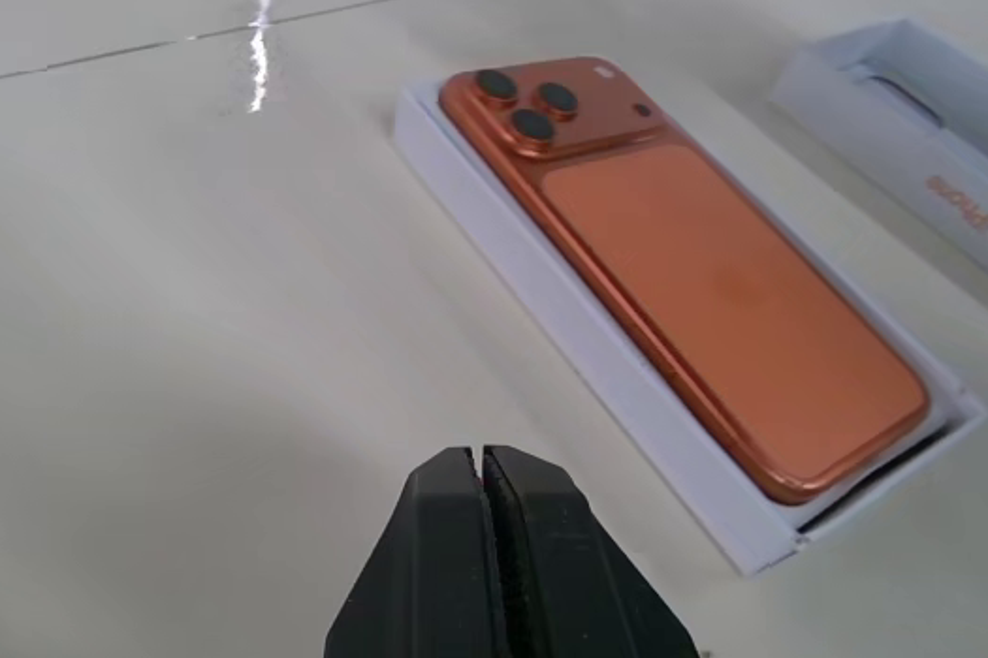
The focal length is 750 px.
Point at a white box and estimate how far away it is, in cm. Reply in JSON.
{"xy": [757, 532], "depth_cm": 17.2}
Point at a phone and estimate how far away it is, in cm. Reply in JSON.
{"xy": [778, 365], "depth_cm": 18.6}
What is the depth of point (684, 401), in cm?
18.1
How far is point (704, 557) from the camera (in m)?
0.19
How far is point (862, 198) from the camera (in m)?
0.29
